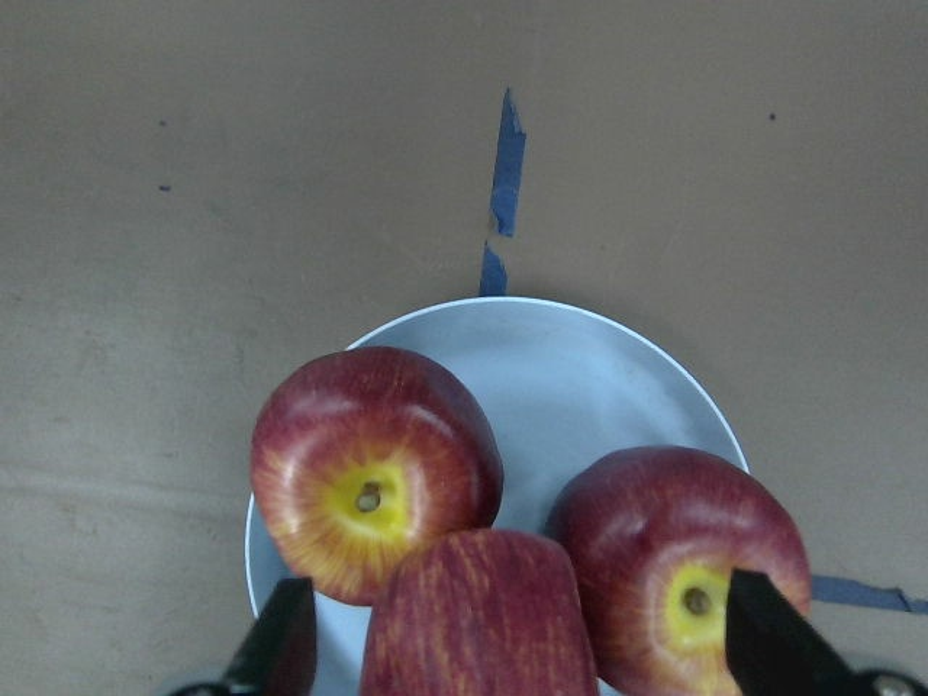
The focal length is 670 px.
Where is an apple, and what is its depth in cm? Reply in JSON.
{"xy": [374, 456], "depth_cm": 18.5}
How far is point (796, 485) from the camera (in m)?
0.256
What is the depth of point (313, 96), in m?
0.250
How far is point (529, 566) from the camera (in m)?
0.152
